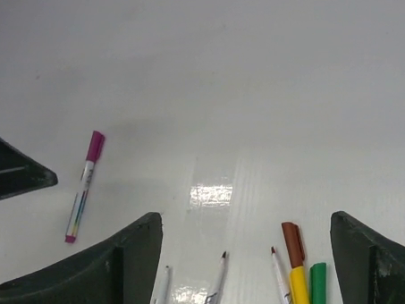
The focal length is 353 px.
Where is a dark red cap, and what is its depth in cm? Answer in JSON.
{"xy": [292, 243], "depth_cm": 31.1}
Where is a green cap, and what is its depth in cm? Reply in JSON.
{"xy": [317, 287], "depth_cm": 29.2}
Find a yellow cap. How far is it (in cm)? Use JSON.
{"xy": [299, 292], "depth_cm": 29.4}
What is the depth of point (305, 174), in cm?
34.1
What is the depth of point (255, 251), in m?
0.328
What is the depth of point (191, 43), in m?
0.458
